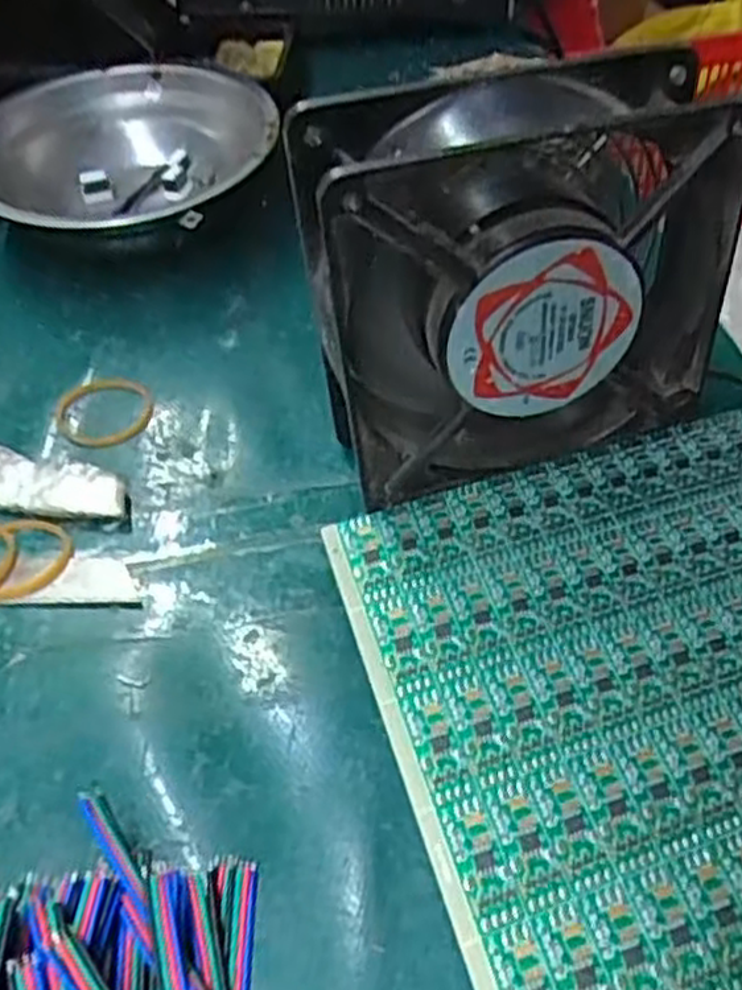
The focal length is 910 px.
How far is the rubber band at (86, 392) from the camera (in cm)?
32.3
